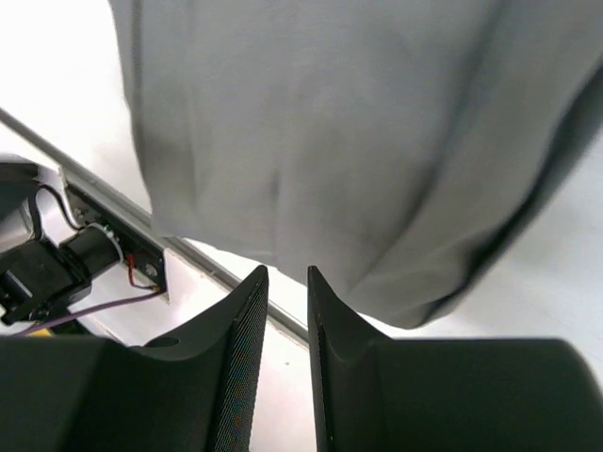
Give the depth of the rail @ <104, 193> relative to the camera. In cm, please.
47.4 centimeters.
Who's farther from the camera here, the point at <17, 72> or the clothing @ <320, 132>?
The point at <17, 72>.
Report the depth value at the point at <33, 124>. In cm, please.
47.6 centimeters.
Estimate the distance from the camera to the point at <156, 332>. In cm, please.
63.3 centimeters.
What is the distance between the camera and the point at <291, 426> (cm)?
51.9 centimeters.
